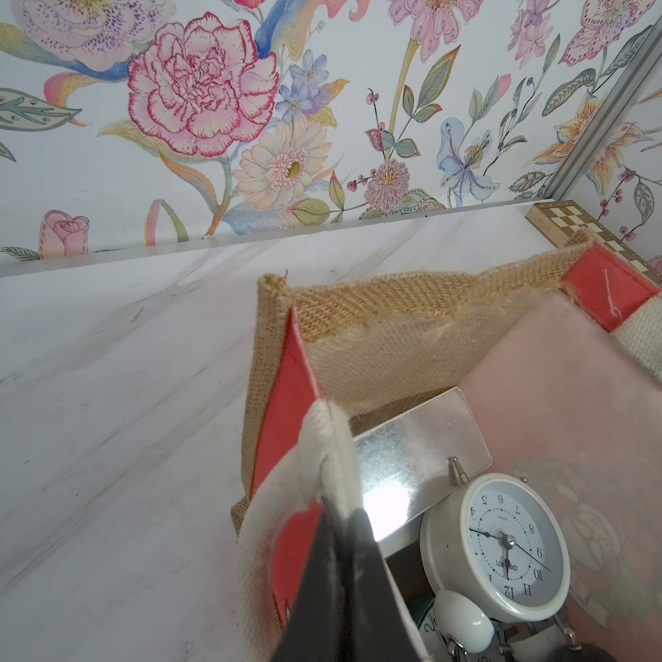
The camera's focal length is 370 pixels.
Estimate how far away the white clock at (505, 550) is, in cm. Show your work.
Actual span ~ 8.4 cm
Edge pixels: (432, 587), (558, 525)
Span in pixels = sqrt((558 - 432)**2 + (587 - 525)**2) = 140 px
Depth = focal length * actual span / span in pixels = 370 * 8.4 / 140 = 22.2 cm
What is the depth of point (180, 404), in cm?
33.6
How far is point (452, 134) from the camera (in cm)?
61.2
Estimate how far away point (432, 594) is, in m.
0.23
